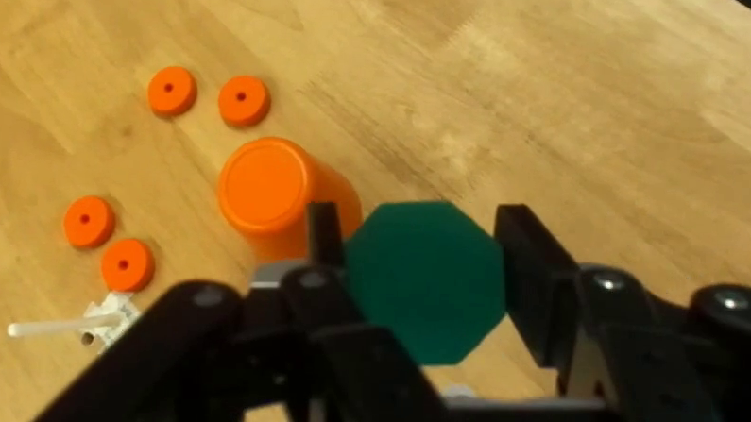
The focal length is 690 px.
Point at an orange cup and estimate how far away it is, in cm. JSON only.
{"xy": [277, 180], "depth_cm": 37.6}
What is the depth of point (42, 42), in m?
0.568
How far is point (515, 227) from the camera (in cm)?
15.3
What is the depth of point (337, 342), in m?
0.099
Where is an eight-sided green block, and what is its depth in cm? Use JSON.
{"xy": [424, 258], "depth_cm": 15.9}
